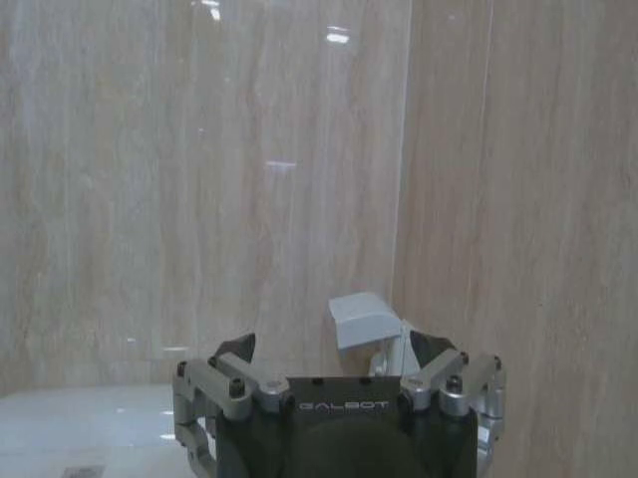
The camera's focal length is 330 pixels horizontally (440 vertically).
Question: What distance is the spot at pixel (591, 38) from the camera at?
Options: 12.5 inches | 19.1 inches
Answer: 12.5 inches

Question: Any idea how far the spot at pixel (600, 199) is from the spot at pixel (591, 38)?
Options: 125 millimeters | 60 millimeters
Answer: 125 millimeters

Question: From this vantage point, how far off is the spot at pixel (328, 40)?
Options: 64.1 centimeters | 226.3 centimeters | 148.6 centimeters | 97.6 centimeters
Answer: 64.1 centimeters

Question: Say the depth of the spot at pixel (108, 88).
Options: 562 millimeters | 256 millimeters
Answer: 562 millimeters

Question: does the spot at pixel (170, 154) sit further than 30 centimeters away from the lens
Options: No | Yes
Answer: Yes

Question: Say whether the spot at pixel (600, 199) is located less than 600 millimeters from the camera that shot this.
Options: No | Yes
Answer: Yes

